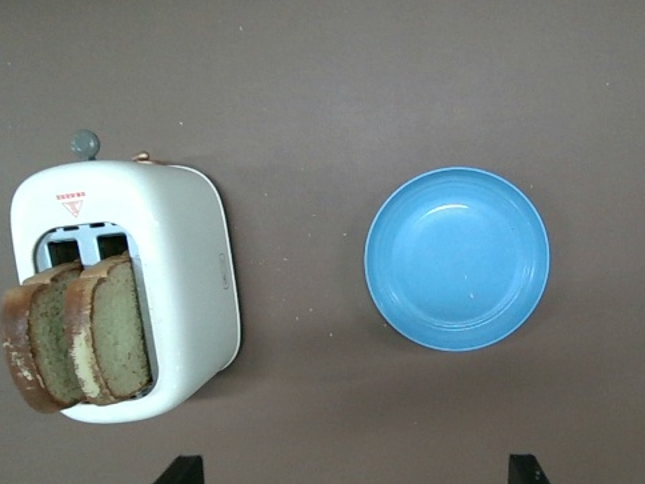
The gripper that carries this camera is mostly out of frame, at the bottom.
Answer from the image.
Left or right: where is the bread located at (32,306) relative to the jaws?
left
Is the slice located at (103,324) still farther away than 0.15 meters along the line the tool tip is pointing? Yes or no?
yes
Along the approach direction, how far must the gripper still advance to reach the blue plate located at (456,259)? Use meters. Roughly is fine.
0.41 meters
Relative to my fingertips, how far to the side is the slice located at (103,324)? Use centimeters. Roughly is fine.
20 centimeters left
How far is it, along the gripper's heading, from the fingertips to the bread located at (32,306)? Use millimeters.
205 millimeters
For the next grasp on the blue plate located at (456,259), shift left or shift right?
right
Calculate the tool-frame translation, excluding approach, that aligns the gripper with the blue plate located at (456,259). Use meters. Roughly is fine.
0.08 meters right; 0.04 meters up
